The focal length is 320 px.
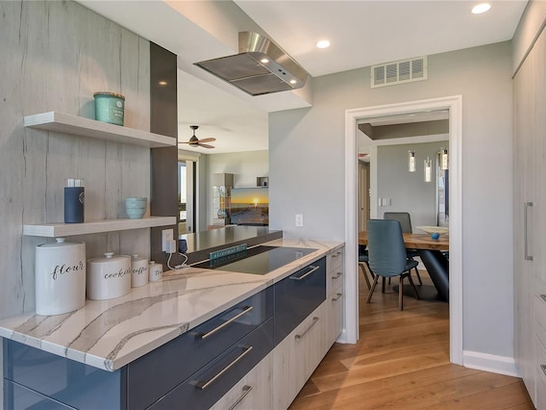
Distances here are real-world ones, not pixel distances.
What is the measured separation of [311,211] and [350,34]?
1.38 metres

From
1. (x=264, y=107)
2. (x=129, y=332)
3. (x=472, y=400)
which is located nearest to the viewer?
(x=129, y=332)

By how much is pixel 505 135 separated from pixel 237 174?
653cm

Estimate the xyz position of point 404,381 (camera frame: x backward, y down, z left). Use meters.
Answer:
(-2.14, 1.18, -0.88)

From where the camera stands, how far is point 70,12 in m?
1.28

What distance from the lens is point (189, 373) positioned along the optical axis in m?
1.06

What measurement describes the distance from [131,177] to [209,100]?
98.7 inches

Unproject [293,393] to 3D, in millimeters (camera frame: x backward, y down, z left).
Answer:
(-1819, 1065, -117)

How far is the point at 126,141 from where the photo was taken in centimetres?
148

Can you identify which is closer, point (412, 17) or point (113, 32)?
point (113, 32)

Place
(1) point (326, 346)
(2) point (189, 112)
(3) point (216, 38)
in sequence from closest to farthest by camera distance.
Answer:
1. (3) point (216, 38)
2. (1) point (326, 346)
3. (2) point (189, 112)

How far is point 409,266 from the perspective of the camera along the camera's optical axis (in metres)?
3.55

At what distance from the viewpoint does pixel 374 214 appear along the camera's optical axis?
579cm

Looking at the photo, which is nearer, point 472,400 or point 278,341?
point 278,341

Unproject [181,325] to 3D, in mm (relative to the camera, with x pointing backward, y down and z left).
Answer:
(-1005, 375, 285)

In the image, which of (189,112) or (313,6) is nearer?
(313,6)

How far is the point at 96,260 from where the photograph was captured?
1302 mm

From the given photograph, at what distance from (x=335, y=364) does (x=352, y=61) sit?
229 cm

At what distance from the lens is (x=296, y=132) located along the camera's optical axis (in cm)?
286

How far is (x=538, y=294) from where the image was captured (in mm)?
1622

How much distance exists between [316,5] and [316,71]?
2.98 feet

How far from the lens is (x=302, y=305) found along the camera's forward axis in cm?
191

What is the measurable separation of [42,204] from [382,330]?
9.18ft
